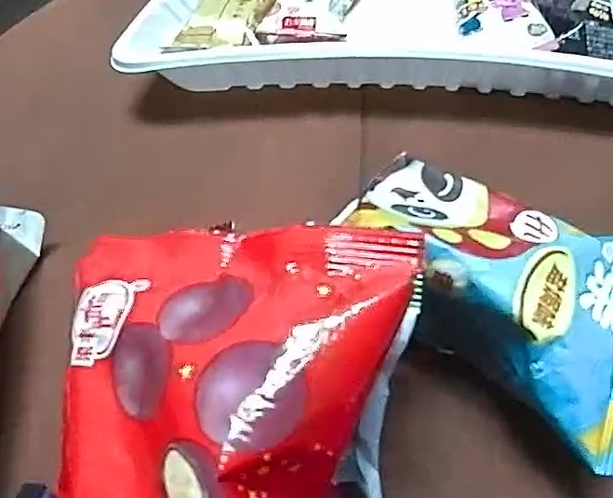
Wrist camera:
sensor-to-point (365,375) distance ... 9.5 cm
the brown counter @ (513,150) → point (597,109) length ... 5.5 cm
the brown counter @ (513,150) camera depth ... 20.7 cm
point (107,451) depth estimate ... 9.6 cm
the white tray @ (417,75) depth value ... 23.2 cm
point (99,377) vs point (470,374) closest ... Point (99,377)
